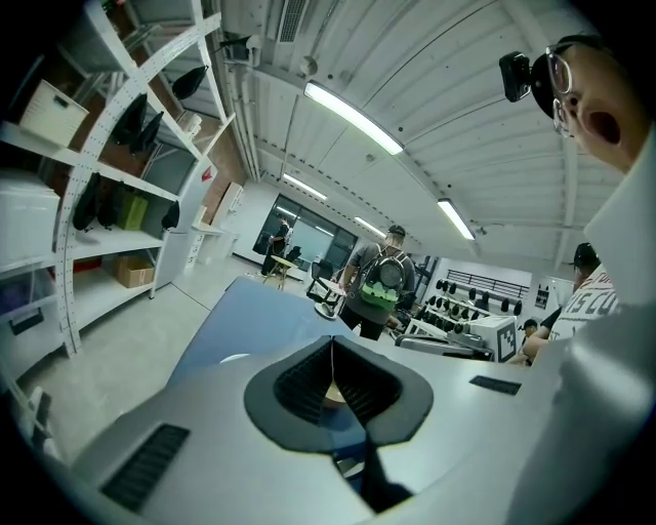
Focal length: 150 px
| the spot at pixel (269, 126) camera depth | 2.2 m |
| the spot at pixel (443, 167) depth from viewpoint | 1.6 m |
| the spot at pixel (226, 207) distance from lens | 3.1 m |
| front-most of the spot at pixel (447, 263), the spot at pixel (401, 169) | The spot at pixel (401, 169) |
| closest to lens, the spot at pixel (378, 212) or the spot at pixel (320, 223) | The spot at pixel (378, 212) |
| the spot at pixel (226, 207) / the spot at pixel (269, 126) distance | 2.0 m |
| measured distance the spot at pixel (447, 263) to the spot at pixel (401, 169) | 5.3 m |
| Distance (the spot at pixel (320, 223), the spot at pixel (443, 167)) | 3.6 m |
